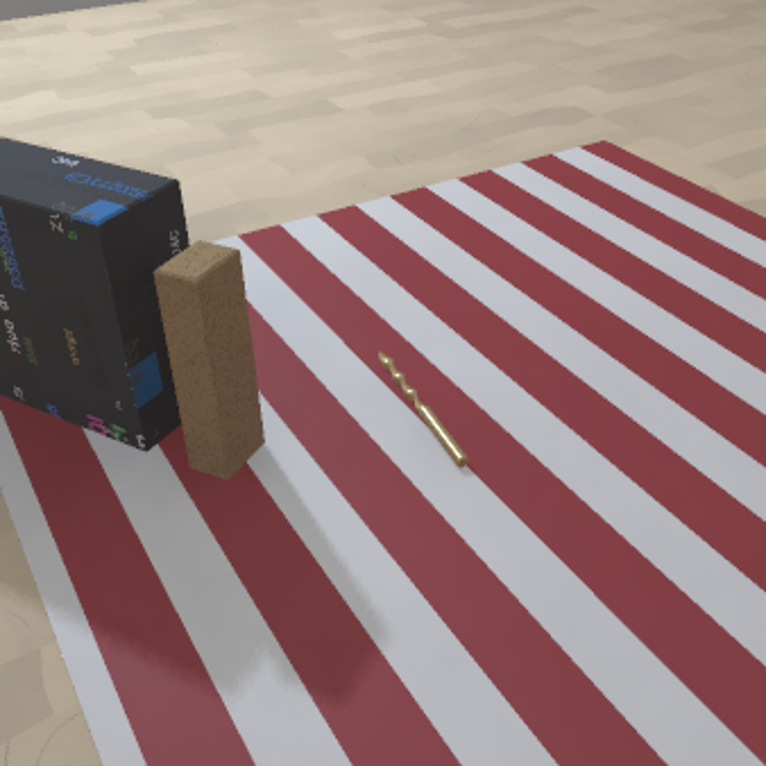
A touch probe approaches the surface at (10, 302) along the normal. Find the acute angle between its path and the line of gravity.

about 90 deg

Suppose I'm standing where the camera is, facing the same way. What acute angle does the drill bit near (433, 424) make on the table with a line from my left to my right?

about 68 deg

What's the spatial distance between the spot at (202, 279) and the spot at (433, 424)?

about 9.4cm

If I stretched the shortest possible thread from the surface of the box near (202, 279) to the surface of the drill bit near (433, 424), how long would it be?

about 5.1cm

